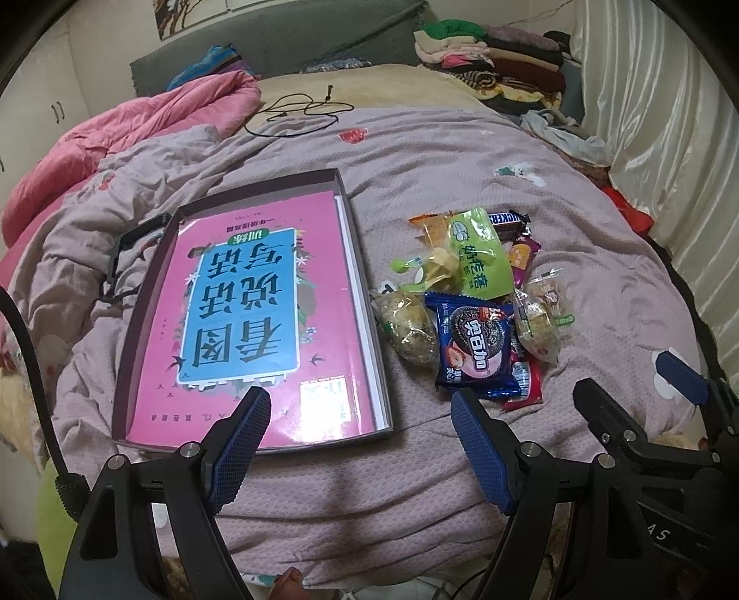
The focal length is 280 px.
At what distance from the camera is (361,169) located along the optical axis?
1.207 feet

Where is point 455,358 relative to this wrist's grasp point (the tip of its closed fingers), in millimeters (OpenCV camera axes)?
(61, -6, 52)

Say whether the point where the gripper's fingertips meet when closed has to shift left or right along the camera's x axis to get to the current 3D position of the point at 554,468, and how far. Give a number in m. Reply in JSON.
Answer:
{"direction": "right", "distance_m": 0.056}

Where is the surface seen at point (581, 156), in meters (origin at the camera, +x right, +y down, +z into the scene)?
(1.009, -0.742, 0.871)

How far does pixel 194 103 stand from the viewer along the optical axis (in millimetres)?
592

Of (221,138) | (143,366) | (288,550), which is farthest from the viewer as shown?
(221,138)

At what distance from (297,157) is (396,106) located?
42.7cm

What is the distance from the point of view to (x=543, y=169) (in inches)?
14.51

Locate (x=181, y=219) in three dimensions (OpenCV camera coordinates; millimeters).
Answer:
(-248, -132, 314)

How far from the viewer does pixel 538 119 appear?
1029mm

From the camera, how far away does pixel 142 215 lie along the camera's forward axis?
1.111ft

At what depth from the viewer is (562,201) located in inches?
11.17

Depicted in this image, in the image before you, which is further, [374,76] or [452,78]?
[452,78]

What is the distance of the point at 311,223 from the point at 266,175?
0.14m

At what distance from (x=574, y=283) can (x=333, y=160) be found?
0.37 metres

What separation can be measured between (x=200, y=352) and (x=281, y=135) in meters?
0.48

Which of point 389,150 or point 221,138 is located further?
point 221,138

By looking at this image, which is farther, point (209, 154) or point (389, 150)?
point (209, 154)

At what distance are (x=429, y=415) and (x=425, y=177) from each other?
12.19 inches

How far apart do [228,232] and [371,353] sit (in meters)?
0.23

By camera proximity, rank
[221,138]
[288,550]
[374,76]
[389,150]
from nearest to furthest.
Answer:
[288,550] < [389,150] < [221,138] < [374,76]

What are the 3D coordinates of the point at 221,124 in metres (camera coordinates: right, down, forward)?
(-0.379, -0.511, 0.561)

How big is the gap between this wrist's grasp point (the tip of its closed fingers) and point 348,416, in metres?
0.07

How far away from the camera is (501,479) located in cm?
6.4

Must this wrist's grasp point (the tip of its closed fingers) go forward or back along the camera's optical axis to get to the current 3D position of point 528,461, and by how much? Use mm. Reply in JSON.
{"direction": "back", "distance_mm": 64}

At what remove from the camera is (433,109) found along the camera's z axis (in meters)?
0.56

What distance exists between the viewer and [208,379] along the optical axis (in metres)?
0.21
